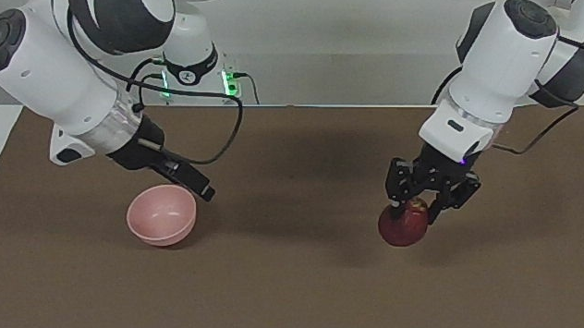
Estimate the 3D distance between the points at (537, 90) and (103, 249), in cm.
77.7
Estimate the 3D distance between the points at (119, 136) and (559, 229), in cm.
77.0
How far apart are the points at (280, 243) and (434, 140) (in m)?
0.43
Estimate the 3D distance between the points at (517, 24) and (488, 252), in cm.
48.6
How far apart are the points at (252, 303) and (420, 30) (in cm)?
122.6
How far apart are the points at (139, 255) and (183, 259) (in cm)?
8.0
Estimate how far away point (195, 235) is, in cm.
103.9
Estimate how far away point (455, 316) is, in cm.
95.0
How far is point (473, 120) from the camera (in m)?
0.71
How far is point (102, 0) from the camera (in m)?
0.62
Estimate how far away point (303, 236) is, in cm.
104.4
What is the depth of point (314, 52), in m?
1.92
